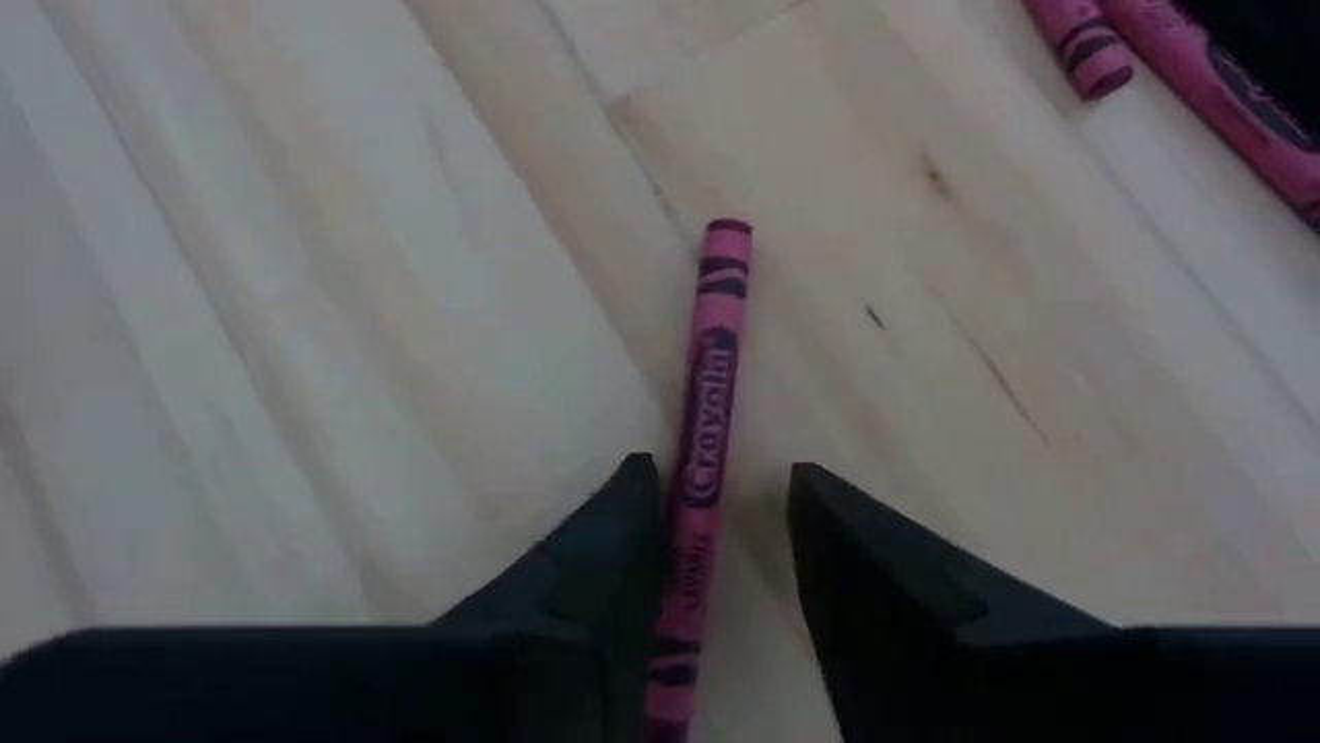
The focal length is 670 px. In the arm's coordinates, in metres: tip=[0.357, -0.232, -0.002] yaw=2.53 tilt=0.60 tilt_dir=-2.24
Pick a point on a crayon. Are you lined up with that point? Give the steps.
Crayon: at (704, 403)
Going straight down, the gripper lands at: (730, 488)
Offset right in the image ≈ -0.004 m
Offset up in the image ≈ 0.013 m
Image right, in the arm's axes = (cos(yaw), sin(yaw)) = (cos(2.53), sin(2.53)) = (-0.819, 0.574)
Image up, in the arm's axes = (-sin(yaw), cos(yaw)) = (-0.574, -0.819)
Move = offset right × image right + offset up × image up = -0.004 × (-0.819, 0.574) + 0.013 × (-0.574, -0.819) = (-0.004, -0.013) m
New position = tip + move = (0.357, -0.232) + (-0.004, -0.013) = (0.353, -0.245) m
Distance to move = √((-0.004)² + (-0.013)²) = 0.014 m
Lined up (within 0.02 m)? 0.014 < 0.02, so yes
